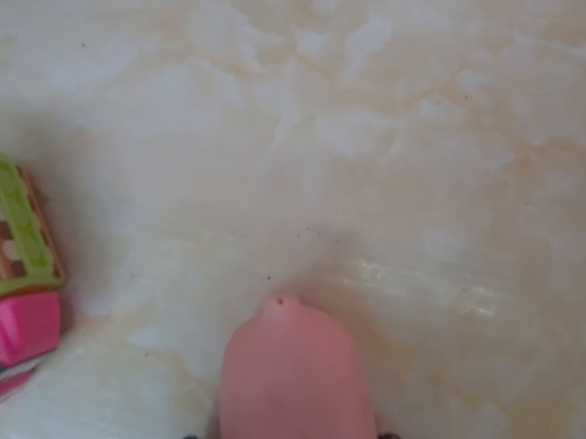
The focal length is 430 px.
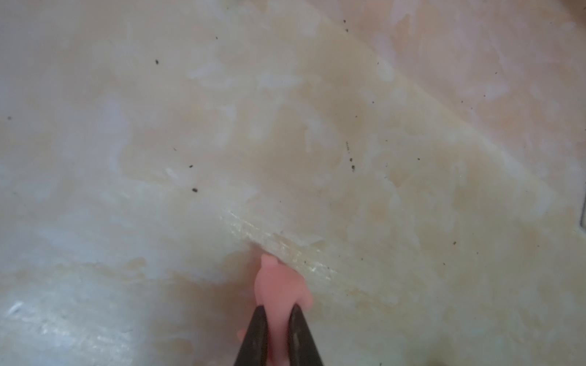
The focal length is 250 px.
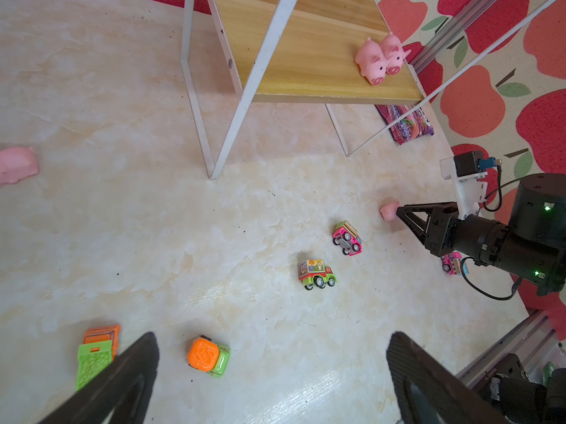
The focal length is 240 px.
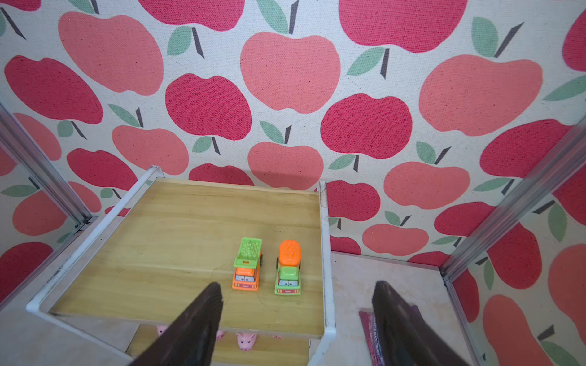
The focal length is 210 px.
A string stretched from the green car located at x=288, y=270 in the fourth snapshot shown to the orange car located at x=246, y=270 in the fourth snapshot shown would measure 46 mm.
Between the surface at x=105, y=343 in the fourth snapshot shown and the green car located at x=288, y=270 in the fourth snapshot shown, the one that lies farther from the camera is the surface at x=105, y=343 in the fourth snapshot shown.
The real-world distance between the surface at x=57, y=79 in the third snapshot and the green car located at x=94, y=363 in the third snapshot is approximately 327 mm.
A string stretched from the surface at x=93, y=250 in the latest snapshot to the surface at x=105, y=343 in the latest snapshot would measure 123 mm.
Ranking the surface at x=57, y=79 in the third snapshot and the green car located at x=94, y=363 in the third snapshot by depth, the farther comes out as the surface at x=57, y=79 in the third snapshot.
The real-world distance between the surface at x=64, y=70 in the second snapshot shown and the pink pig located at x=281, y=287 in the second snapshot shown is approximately 115 mm.
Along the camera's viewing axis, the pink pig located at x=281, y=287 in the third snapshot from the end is 100 mm out.
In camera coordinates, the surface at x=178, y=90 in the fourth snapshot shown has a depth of 429 mm.
